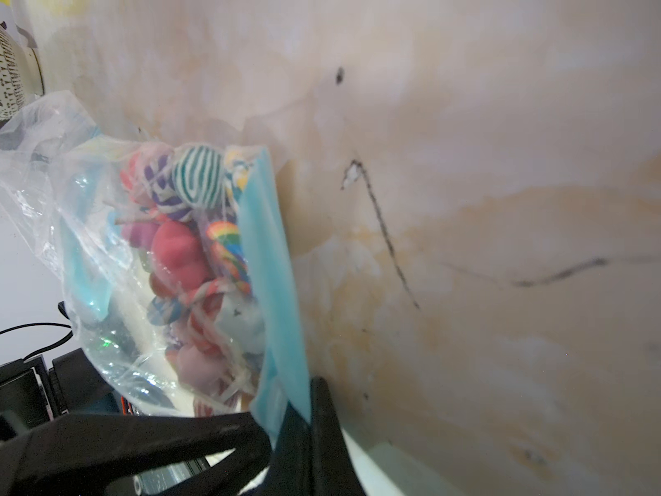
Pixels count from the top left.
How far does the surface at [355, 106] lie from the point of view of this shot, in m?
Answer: 0.064 m
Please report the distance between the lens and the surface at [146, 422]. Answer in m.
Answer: 0.096 m
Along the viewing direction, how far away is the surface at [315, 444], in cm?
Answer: 6.8 cm
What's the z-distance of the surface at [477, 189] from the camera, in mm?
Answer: 53 mm
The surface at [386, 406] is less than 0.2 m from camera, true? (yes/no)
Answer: Yes
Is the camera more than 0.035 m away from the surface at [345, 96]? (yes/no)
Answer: Yes
